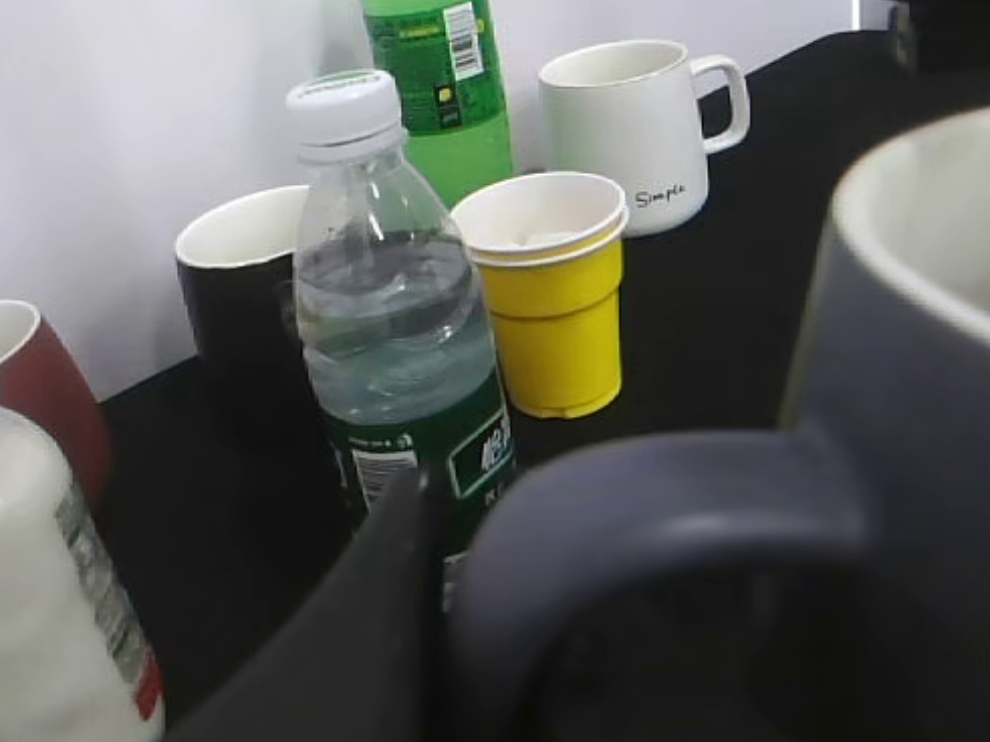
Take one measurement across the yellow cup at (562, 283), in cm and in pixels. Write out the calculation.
Actual size ≈ 10.7 cm
Edges: (529, 174), (601, 407)
Size in the image = √((601 − 529)² + (407 − 174)²) = 244 px
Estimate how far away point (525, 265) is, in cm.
37.1
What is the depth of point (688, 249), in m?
0.53
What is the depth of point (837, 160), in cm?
58.7
